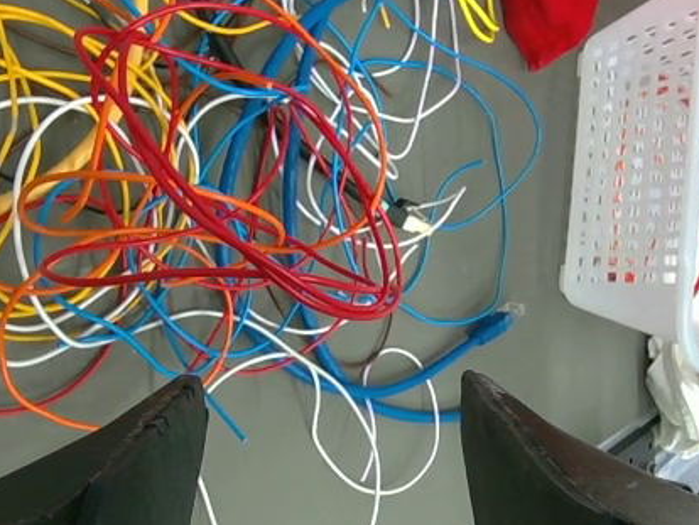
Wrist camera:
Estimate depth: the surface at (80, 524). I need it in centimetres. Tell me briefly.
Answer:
7.5 cm, roughly.
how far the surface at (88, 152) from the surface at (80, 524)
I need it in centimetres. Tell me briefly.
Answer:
Roughly 17.0 cm in a straight line.
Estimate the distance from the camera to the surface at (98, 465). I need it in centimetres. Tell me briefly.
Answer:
Depth: 9.0 cm.
